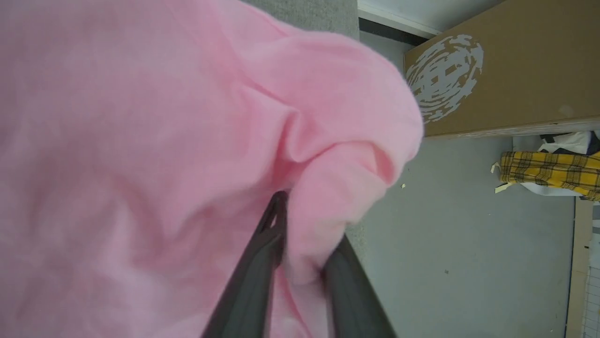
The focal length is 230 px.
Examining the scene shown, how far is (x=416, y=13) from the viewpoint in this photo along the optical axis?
58.0 cm

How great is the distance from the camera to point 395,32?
64.9 centimetres

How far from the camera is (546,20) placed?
0.369m

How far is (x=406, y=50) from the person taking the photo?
67.7cm

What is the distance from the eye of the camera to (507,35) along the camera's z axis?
0.443 meters

